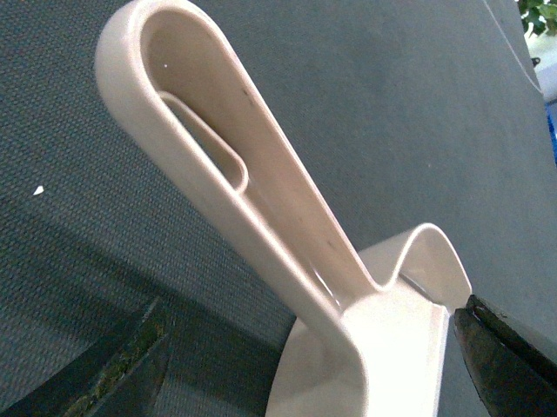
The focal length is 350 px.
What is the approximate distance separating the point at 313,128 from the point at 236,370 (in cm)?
16.5

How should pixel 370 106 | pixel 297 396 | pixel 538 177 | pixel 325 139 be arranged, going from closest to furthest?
pixel 297 396
pixel 325 139
pixel 370 106
pixel 538 177

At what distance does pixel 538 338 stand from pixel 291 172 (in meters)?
0.071

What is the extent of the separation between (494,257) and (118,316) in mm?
424

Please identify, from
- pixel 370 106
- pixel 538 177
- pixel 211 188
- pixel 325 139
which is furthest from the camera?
pixel 538 177

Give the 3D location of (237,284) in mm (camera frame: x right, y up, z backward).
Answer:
(-25, -34, -172)

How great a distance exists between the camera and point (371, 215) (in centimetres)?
26.8

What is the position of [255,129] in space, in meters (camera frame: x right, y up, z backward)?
(-0.008, 0.021, -0.085)

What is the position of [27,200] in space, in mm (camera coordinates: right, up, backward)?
(-93, 6, -124)

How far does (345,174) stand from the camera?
0.259m

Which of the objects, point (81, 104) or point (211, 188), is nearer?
point (211, 188)

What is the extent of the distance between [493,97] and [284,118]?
0.588m

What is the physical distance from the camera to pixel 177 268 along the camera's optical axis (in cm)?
15.4

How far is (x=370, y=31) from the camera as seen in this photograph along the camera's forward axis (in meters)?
0.363

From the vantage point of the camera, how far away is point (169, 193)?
16.2cm

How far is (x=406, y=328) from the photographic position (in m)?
0.243

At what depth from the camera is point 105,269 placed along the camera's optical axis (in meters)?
0.135

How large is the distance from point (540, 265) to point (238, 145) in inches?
24.11

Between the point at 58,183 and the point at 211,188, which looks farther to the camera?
the point at 58,183

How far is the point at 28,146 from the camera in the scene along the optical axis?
5.05 inches

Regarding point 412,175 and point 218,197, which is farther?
point 412,175

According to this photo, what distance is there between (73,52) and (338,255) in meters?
0.141

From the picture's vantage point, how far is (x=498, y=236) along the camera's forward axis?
44.8cm
